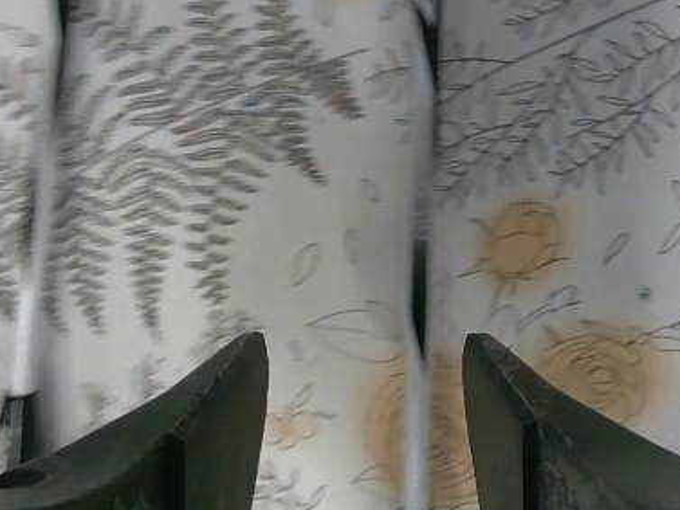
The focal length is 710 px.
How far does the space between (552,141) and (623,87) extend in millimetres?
19

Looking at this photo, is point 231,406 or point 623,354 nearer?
point 231,406

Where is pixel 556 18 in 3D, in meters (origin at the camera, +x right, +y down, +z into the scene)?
(0.049, -0.054, 0.159)

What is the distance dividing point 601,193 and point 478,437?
0.221 feet

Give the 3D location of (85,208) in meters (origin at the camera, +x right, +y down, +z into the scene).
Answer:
(-0.071, -0.013, 0.200)

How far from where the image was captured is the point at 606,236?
16.5 centimetres

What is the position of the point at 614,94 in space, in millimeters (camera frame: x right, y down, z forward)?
(62, -37, 158)

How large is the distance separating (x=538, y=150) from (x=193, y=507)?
113 mm

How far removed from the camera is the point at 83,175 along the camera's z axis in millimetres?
198

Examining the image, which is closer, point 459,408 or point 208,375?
point 208,375

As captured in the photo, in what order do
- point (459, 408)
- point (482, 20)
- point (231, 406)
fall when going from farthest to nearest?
point (459, 408) → point (482, 20) → point (231, 406)

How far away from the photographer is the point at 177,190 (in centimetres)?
19.2

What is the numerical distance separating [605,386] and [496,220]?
4.9cm

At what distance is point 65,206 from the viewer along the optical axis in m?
0.202

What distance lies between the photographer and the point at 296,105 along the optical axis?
17.8 centimetres

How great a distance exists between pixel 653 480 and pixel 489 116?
0.359 feet

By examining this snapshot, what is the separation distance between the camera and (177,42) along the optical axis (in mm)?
183

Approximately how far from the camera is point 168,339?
20.2 centimetres

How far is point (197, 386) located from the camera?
0.371 ft

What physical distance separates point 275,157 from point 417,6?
0.051 metres

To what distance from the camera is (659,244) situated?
16.2cm

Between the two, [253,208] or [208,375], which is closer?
[208,375]

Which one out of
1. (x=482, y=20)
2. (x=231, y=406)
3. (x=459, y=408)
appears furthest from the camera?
(x=459, y=408)
